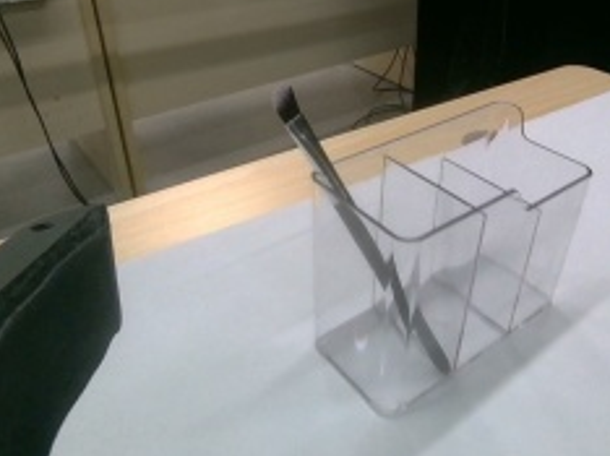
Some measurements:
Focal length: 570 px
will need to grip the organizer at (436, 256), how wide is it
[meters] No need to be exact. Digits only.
0.15

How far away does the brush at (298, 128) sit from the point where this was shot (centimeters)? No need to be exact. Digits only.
22

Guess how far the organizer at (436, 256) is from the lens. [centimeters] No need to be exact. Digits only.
21

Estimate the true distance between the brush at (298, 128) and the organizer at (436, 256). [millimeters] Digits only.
72

